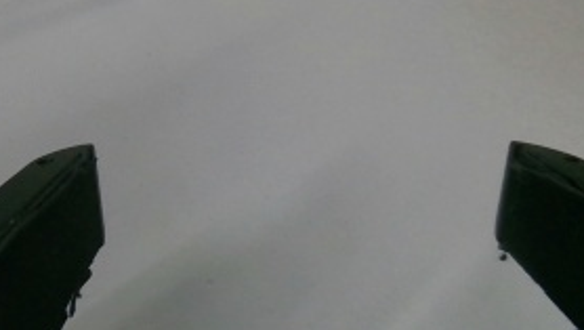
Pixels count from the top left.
> i need the depth for the surface at (582, 110)
No need to be exact. Answer in a sentence.
From the lens, the surface at (582, 110) is about 199 mm away.
> Give the 3D distance separating the surface at (362, 118) and the surface at (152, 162). No need to be exact. Answer in a sentence.
The distance of the surface at (362, 118) from the surface at (152, 162) is about 80 mm.
> Which one is less deep in the scene, the surface at (362, 118) or the surface at (152, 162)? Answer in a sentence.
Comparing how far the surface at (362, 118) and the surface at (152, 162) are from the camera, the nearer is the surface at (152, 162).
